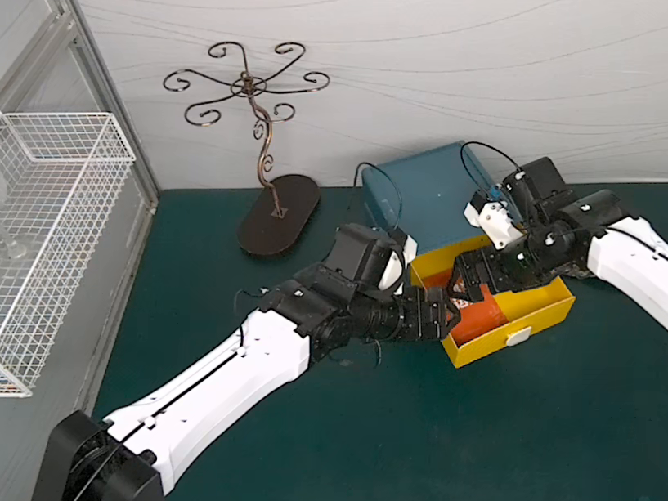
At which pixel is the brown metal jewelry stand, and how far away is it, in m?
(282, 207), 1.170 m
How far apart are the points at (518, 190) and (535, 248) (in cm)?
7.3
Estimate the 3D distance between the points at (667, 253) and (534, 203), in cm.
16.7
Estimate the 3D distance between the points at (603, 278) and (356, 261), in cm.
26.3
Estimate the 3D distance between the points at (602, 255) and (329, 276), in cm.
28.5
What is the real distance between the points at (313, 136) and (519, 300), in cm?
54.3
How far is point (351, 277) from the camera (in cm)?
63.4
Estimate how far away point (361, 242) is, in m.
0.634
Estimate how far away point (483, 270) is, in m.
0.770
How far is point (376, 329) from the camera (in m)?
0.692
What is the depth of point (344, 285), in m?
0.632
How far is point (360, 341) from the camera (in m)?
0.692
